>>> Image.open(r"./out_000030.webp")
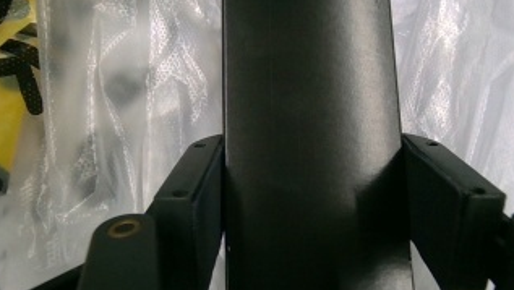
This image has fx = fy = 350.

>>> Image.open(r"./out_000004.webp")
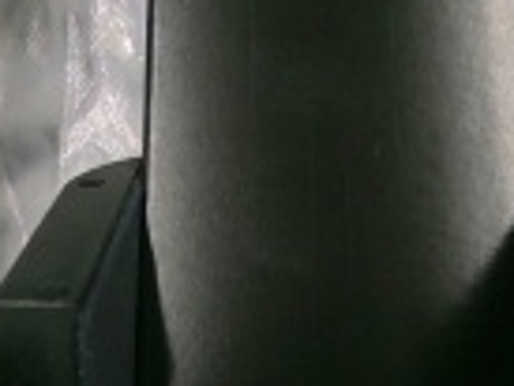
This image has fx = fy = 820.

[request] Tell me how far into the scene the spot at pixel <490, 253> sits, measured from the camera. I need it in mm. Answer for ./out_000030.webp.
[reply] 67 millimeters.
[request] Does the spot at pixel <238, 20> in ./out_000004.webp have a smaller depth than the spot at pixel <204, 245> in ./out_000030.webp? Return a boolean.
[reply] False
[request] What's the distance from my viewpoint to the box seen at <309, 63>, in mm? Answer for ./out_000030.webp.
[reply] 93 millimeters.
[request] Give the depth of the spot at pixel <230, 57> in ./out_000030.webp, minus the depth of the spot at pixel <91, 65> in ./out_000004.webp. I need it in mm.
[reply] -131 millimeters.
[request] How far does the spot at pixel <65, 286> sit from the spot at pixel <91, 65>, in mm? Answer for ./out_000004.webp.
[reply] 164 millimeters.
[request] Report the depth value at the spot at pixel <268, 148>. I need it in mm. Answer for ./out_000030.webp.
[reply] 90 millimeters.
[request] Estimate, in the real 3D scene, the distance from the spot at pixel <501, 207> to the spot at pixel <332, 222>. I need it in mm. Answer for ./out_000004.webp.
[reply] 19 millimeters.
